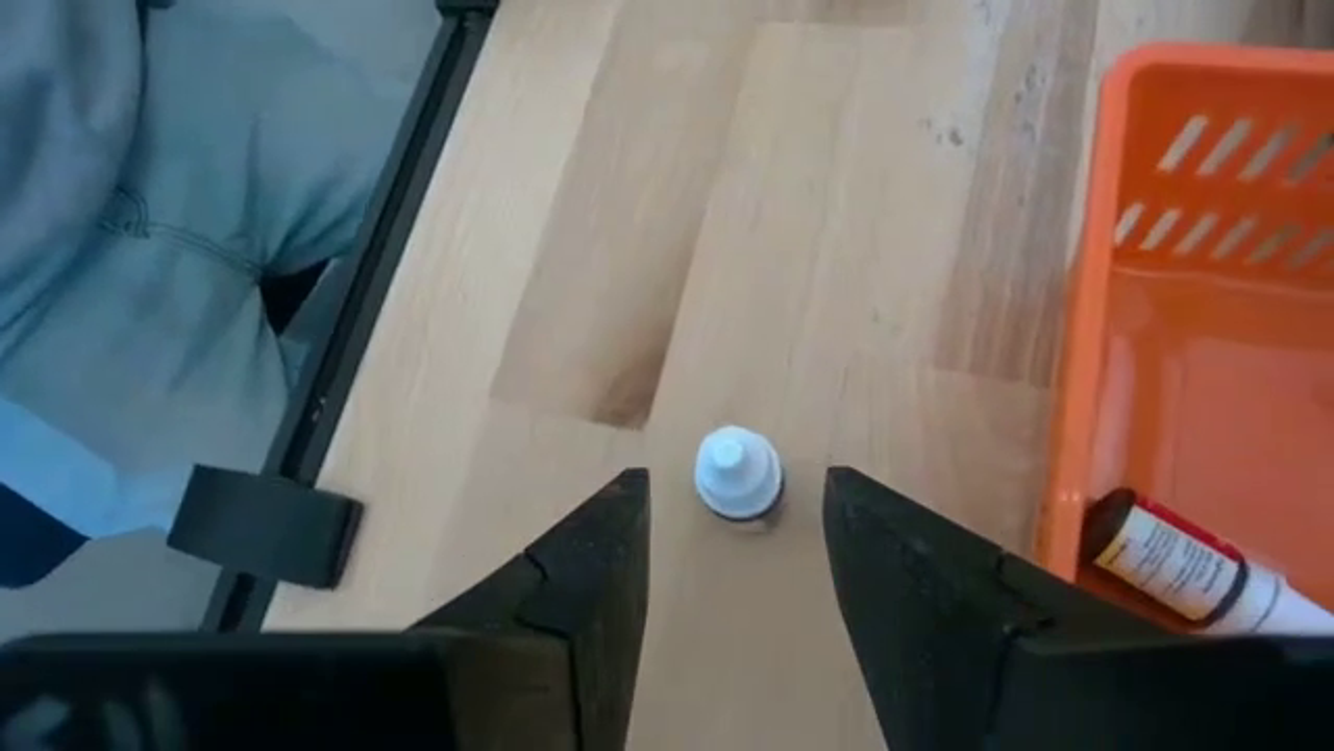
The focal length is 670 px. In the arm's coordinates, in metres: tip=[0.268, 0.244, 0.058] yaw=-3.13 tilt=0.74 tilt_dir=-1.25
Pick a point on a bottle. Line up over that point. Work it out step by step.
Bottle: at (734, 474)
Spot straight below the gripper: (759, 514)
Error right in the image ≈ -0.003 m
Error up in the image ≈ 0.006 m
Image right, in the arm's axes = (cos(yaw), sin(yaw)) = (cos(-3.13), sin(-3.13)) = (-1.000, -0.012)
Image up, in the arm's axes = (-sin(yaw), cos(yaw)) = (0.012, -1.000)
Move = error right * image right + error up * image up = -0.003 * (-1.000, -0.012) + 0.006 * (0.012, -1.000) = (0.003, -0.006) m
New position = tip + move = (0.268, 0.244) + (0.003, -0.006) = (0.271, 0.238) m
Distance to move = sqrt(0.003^2 + (-0.006)^2) = 0.007 m
Already lined up (within 0.02 m)? 0.007 < 0.02, so yes
